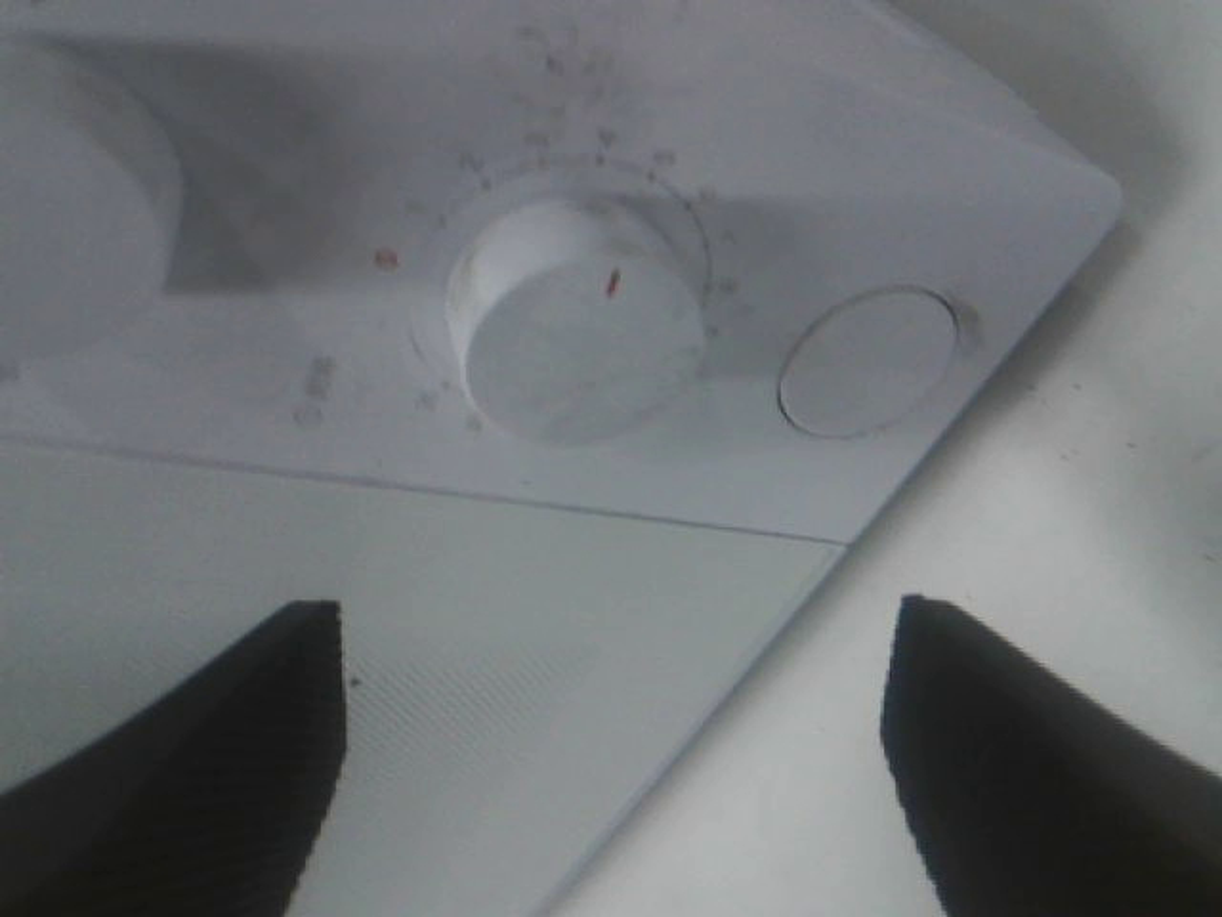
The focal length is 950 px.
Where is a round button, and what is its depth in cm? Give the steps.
Pixel: (871, 360)
Opposite edges: (800, 429), (935, 294)
Size in pixels = √((935 - 800)² + (429 - 294)²) = 191 px
Physical size ≈ 3.5 cm
Depth = focal length · physical size / size in pixels = 950 · 3.5 / 191 = 17.4 cm
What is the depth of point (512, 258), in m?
0.132
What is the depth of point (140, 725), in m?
0.087
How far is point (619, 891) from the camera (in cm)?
30.8
